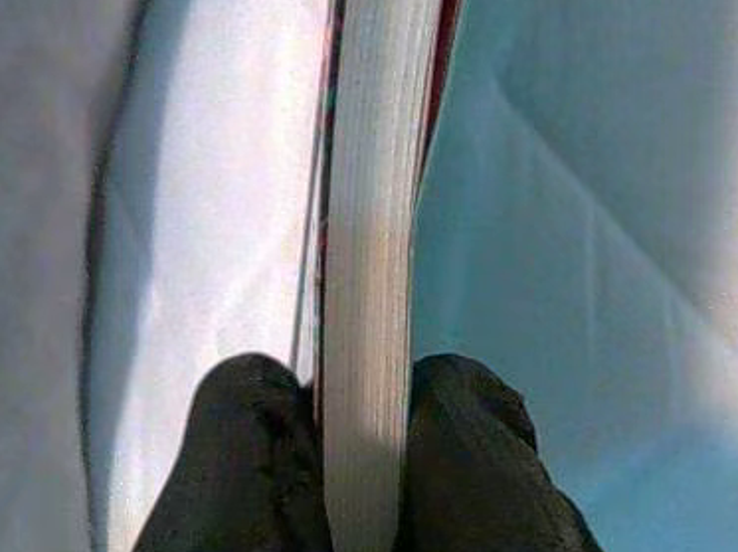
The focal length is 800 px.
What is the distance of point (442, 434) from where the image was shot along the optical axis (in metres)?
0.073

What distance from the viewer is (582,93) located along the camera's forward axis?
18.9cm

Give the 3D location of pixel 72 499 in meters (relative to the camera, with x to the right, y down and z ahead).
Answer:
(-0.111, 0.084, 0.286)

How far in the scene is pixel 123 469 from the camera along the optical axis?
0.964 feet

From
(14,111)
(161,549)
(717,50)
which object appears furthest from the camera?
(14,111)

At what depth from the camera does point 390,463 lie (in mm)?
73

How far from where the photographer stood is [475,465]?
0.228ft

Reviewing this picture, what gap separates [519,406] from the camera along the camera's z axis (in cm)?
8.0

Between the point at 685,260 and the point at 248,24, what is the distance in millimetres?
189

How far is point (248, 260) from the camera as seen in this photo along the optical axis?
267mm

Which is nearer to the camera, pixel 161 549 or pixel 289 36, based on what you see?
pixel 161 549

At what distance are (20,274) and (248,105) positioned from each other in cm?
9.8

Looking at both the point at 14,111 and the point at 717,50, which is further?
the point at 14,111

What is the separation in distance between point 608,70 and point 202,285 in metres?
0.154

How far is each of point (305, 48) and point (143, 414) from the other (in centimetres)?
14.3

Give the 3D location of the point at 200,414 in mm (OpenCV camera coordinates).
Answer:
(-16, 14, 77)

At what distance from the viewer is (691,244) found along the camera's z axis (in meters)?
0.165

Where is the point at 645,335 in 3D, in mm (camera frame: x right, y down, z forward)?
(54, 12, 166)

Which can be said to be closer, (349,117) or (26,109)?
(349,117)

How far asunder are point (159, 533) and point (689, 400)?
12.0 centimetres

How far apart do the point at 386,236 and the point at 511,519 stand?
0.087ft

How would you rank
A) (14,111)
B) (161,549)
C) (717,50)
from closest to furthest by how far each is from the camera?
1. (161,549)
2. (717,50)
3. (14,111)

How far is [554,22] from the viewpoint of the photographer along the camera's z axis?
0.647 ft
